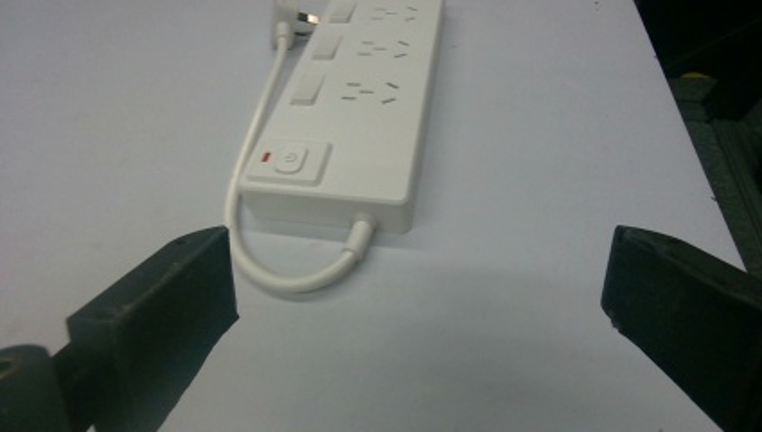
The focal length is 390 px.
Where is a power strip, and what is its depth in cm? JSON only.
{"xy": [331, 170], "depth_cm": 19.2}
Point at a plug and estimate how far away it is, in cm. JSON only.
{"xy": [295, 22], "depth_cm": 28.4}
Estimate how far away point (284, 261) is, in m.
0.193
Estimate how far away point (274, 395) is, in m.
0.156
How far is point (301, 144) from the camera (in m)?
0.203
